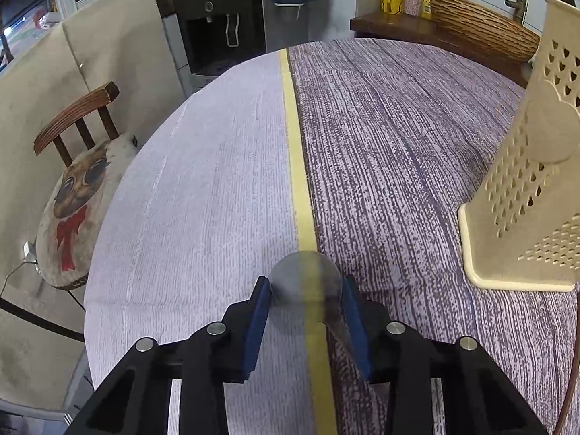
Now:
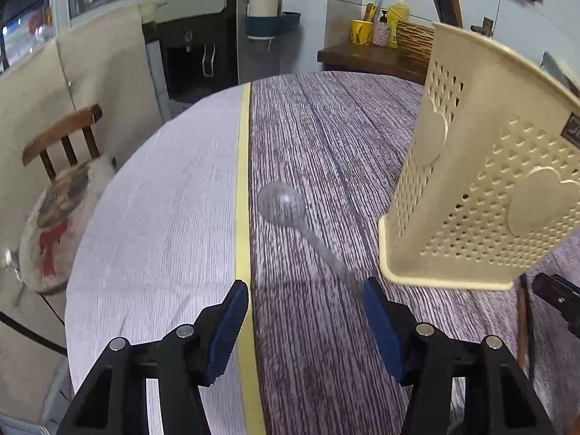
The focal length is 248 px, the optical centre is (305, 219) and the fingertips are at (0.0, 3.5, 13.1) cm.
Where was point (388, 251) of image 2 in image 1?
[473, 249]
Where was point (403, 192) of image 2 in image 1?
[500, 186]
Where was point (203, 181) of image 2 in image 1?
[246, 159]
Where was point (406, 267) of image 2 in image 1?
[493, 269]
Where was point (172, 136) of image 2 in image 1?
[202, 108]
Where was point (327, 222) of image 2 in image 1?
[404, 212]
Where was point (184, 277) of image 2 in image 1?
[232, 273]
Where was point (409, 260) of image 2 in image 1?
[499, 263]
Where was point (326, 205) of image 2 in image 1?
[400, 191]
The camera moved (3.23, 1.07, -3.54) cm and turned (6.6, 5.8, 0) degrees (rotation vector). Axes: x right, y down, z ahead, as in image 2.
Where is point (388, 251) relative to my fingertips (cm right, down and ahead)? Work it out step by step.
Same point in image 1: (473, 249)
Lens distortion: too large to triangulate
Estimated depth ≈ 16.5 cm
Right of the camera ≈ 5.8 cm
Down from the camera ≈ 2.3 cm
From the fingertips = (right, down, depth) - fingertips = (5.8, 2.3, 16.5) - (0.0, 3.5, 13.1) = (5.8, -1.2, 3.4) cm
Would the fingertips close on that exact spot? no
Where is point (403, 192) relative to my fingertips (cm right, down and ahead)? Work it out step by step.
Same point in image 1: (500, 186)
Lens distortion: too large to triangulate
Estimated depth ≈ 15.2 cm
Right of the camera ≈ 6.3 cm
Down from the camera ≈ -1.7 cm
From the fingertips = (right, down, depth) - fingertips = (6.3, -1.7, 15.2) - (0.0, 3.5, 13.1) = (6.3, -5.2, 2.1) cm
Would the fingertips close on that exact spot? no
